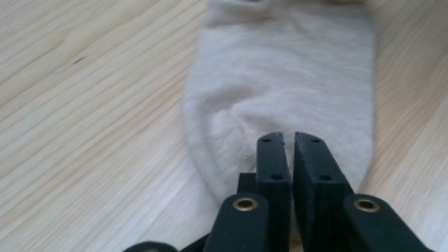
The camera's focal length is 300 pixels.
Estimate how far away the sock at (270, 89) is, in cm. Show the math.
Actual size ~ 8.1 cm
Edge pixels: (185, 89), (371, 89)
Size in pixels = 371 - 185 = 186 px
Depth = focal length * actual size / size in pixels = 300 * 8.1 / 186 = 13.1 cm
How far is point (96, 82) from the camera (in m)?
0.147
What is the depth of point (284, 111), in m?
0.112
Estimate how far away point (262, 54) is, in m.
0.133
